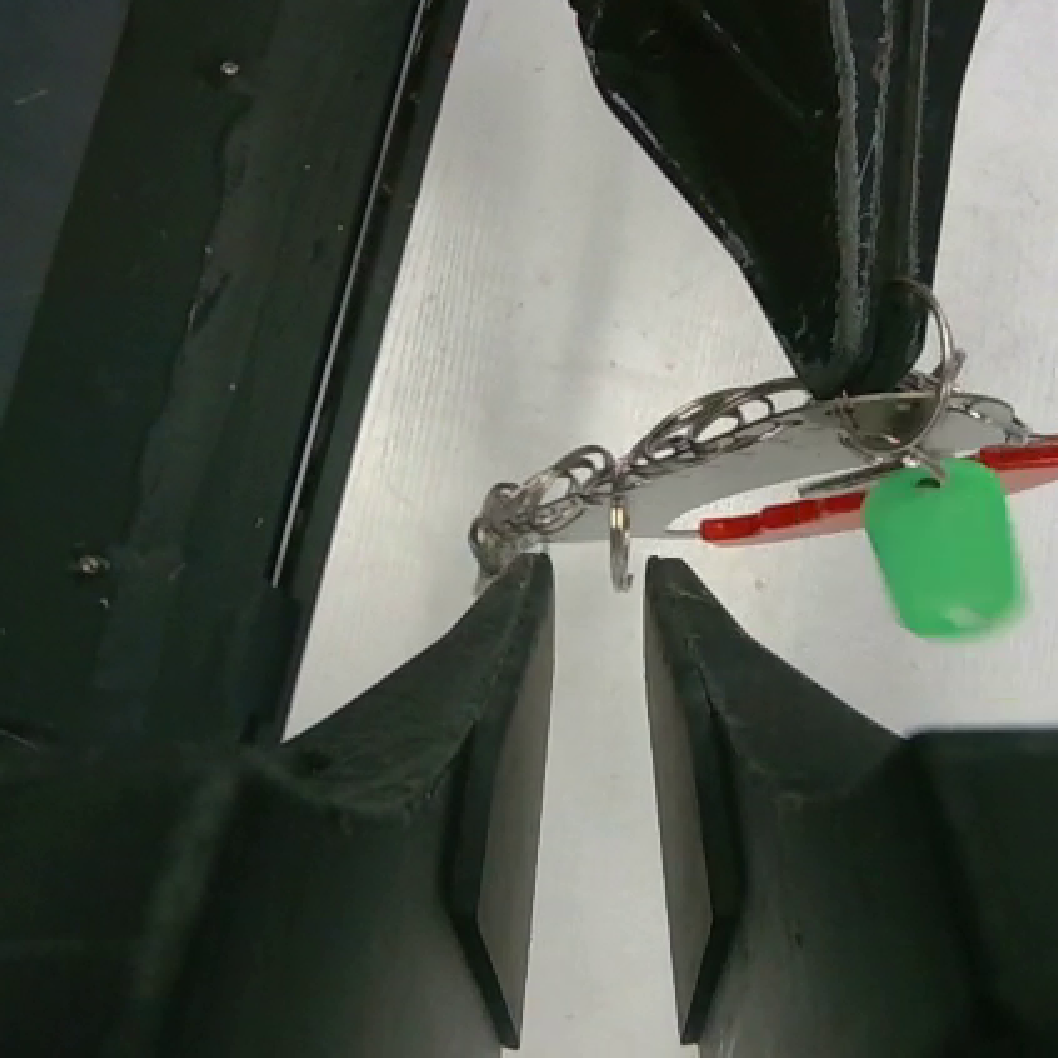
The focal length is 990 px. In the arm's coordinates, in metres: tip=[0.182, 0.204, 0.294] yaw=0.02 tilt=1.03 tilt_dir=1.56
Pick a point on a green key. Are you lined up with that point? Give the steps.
Green key: pixel (939, 539)
Going straight down, the gripper lands at: (567, 599)
Gap right in the image ≈ 0.052 m
Gap up in the image ≈ 0.006 m
Image right, in the arm's axes = (cos(yaw), sin(yaw)) = (cos(0.02), sin(0.02)) = (1.000, 0.020)
Image up, in the arm's axes = (-sin(yaw), cos(yaw)) = (-0.020, 1.000)
Move = gap right × image right + gap up × image up = 0.052 × (1.000, 0.020) + 0.006 × (-0.020, 1.000) = (0.052, 0.007) m
Target = tip + move = (0.182, 0.204) + (0.052, 0.007) = (0.234, 0.211) m
Distance to move = √(0.052² + 0.007²) = 0.052 m
Lined up (within 0.02 m)? 0.052 ≥ 0.02, so no
